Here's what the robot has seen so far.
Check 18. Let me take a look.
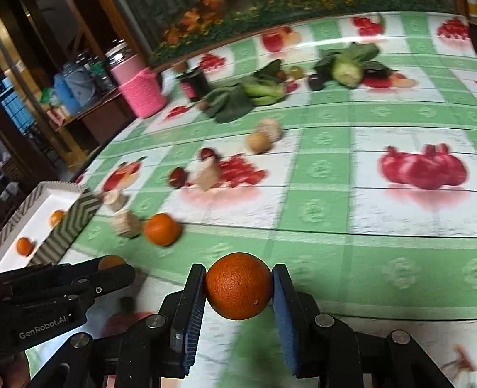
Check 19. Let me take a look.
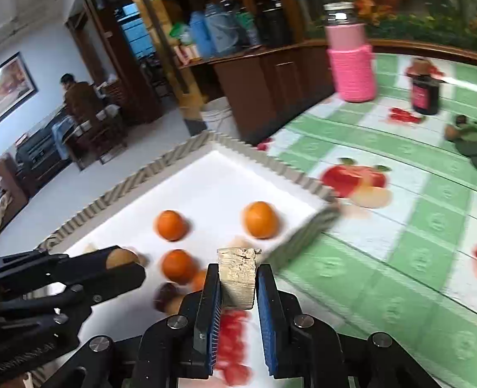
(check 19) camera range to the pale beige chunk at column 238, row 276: 0.109 m
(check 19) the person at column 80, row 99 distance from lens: 2.496 m
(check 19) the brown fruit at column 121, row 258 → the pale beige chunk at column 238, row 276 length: 0.095 m
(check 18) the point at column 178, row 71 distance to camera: 0.462 m
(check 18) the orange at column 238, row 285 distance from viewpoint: 0.102 m
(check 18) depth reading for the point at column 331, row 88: 0.338 m
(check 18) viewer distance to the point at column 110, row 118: 1.470 m
